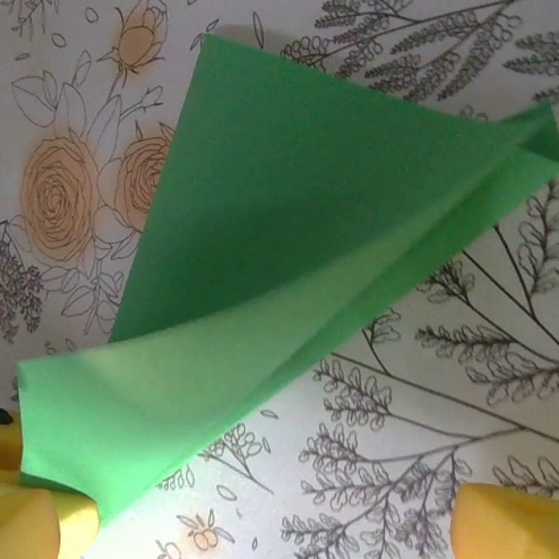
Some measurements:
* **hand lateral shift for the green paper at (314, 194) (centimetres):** right by 1.3
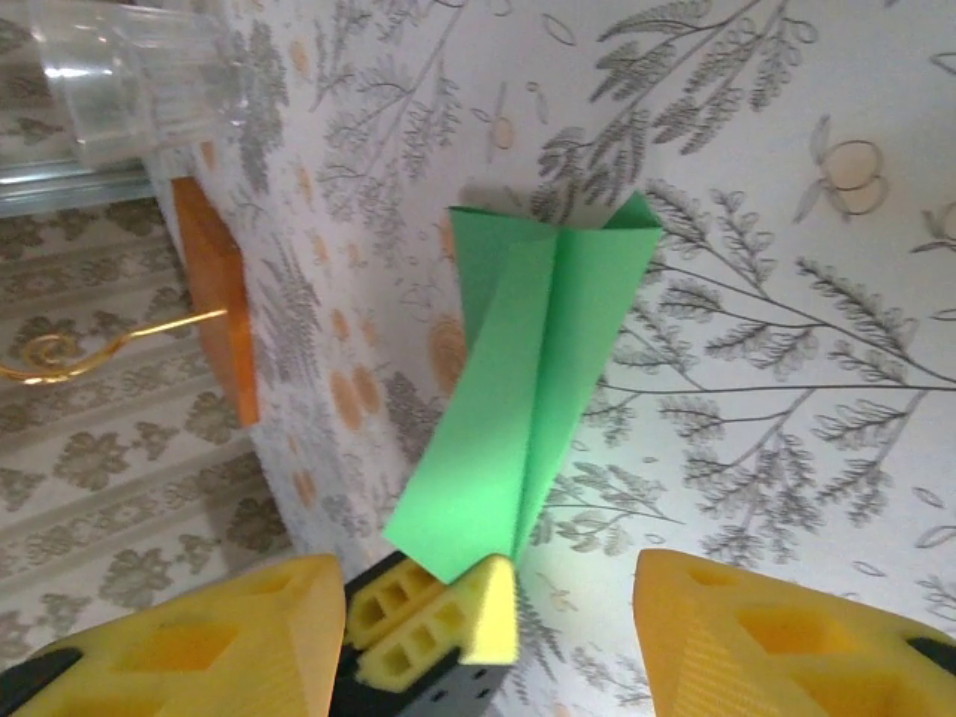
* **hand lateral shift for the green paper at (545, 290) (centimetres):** right by 1.6
